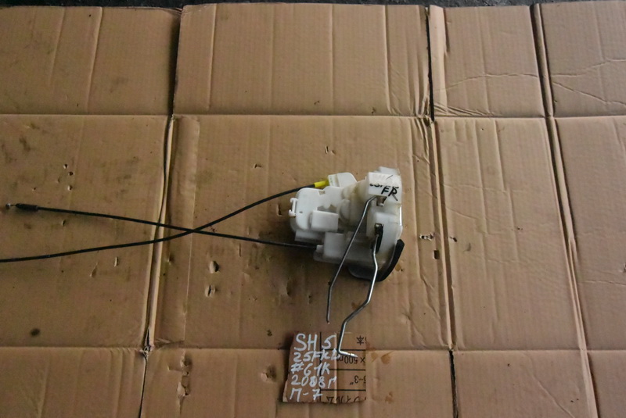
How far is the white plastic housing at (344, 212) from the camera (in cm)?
88.0
